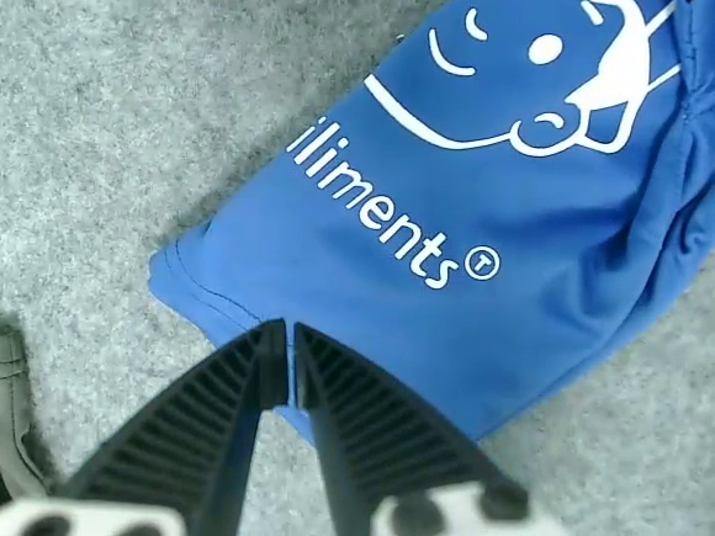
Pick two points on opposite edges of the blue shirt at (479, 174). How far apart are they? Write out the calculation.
Actual size ~ 13.8 cm
Opposite edges: (382, 62), (625, 342)
Apparent size = sqrt((625 - 382)**2 + (342 - 62)**2) = 371 px
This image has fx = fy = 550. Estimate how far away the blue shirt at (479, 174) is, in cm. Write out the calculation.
Distance = focal length * actual size / apparent size = 550 * 13.8 / 371 = 20.5 cm
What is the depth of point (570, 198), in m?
0.204
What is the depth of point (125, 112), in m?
0.212
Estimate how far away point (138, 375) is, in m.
0.240
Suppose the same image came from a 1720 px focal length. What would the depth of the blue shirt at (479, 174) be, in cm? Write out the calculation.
Distance = focal length * actual size / apparent size = 1720 * 13.8 / 371 = 64.0 cm
